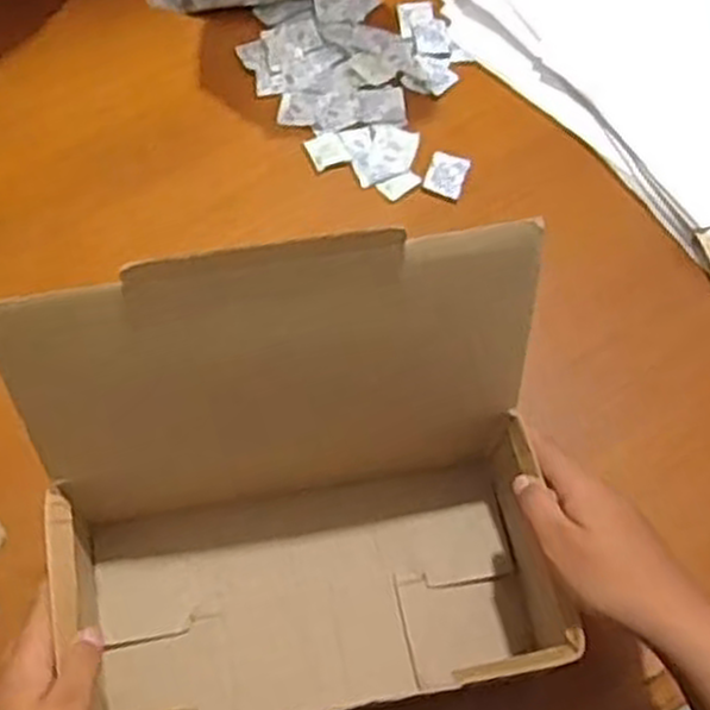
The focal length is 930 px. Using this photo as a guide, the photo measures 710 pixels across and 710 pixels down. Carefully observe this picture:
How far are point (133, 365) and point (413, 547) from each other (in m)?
0.244

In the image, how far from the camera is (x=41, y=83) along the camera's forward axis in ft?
2.492

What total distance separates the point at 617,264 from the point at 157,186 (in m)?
0.354

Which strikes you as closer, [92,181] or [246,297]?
[246,297]

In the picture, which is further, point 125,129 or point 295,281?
point 125,129

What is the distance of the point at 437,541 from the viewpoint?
0.608 metres

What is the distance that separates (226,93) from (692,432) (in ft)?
1.449

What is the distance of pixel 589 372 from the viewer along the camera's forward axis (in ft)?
2.169

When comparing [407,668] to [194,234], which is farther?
[194,234]

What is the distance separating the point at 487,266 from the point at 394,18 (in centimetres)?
41.0

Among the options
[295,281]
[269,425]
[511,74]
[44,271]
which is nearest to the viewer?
[295,281]

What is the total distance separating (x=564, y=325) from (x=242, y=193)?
0.262 m

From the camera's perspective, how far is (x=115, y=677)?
1.838ft

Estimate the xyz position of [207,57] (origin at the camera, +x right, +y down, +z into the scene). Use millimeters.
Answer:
(-121, -244, 766)

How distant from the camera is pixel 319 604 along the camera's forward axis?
590mm

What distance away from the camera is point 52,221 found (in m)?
0.712

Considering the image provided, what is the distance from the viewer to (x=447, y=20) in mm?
784

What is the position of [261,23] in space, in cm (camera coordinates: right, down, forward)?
(-7.8, -27.6, 77.6)

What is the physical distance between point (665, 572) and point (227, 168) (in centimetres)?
44.3

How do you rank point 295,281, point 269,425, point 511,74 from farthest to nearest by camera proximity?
point 511,74 > point 269,425 > point 295,281

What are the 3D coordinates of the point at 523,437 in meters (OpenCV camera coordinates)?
(0.098, 0.048, 0.541)

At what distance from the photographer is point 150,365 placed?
45.8cm

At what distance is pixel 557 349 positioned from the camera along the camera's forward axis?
26.30 inches
